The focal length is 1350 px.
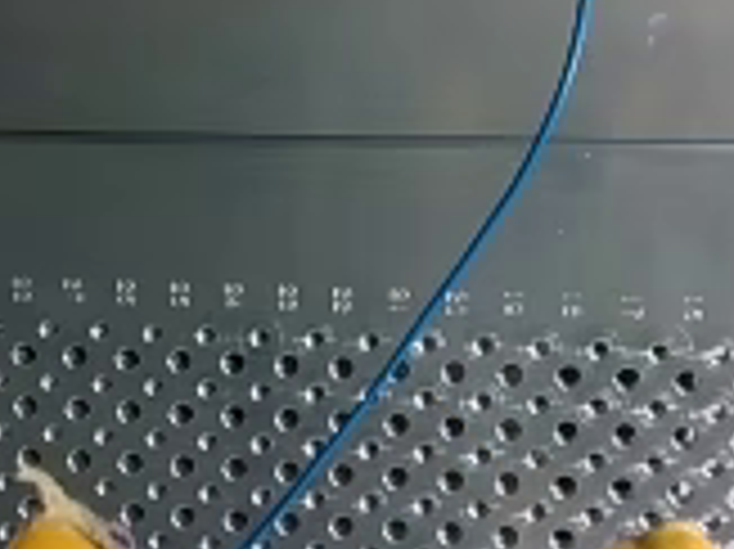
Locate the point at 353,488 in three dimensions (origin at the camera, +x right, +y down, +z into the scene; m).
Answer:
(-0.005, 0.078, 0.487)

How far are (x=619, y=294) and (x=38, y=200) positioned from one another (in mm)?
208

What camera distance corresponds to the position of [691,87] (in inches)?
17.56

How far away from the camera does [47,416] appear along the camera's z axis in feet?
1.64

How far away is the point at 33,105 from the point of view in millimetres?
482

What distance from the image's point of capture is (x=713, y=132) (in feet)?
1.47

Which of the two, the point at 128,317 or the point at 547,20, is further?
the point at 128,317

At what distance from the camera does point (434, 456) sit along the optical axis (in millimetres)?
481

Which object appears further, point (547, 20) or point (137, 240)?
point (137, 240)

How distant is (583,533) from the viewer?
1.561 feet

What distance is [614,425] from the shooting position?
46.8 cm

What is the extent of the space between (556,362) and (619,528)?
0.06 m

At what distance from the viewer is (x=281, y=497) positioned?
492 mm

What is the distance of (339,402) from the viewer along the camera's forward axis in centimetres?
48.2

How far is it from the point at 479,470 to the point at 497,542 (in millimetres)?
28

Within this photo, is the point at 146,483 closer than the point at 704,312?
No

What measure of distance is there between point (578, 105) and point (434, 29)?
0.177 feet

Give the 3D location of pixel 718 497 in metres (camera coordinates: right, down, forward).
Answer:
(0.121, 0.077, 0.467)

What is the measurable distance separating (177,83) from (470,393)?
0.15 meters

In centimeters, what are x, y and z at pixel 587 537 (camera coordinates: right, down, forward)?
(7.8, 9.3, 47.6)

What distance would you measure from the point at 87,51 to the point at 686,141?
20.6cm
